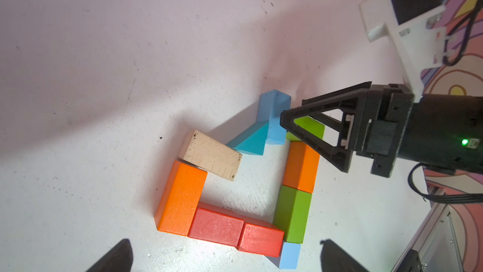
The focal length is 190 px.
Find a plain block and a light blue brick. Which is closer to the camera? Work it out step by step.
Plain block: at (204, 152), depth ≈ 18.5 cm
Light blue brick: at (274, 102), depth ≈ 22.2 cm
Depths: 18.5 < 22.2
Closer: plain block
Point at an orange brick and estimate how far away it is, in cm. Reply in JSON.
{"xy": [302, 161], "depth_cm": 24.4}
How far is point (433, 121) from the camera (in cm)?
14.9
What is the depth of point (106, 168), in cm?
17.4
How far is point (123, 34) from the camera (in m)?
0.181
